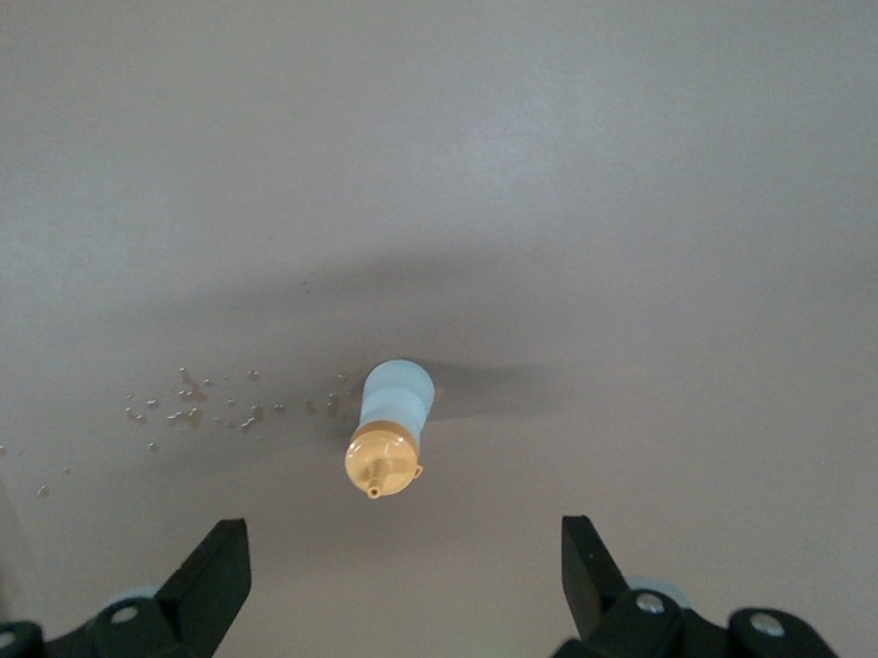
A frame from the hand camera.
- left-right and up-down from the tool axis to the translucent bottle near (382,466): Left by 3.1 centimetres; down by 6.4 centimetres.
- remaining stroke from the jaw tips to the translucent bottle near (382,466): 21.6 centimetres.
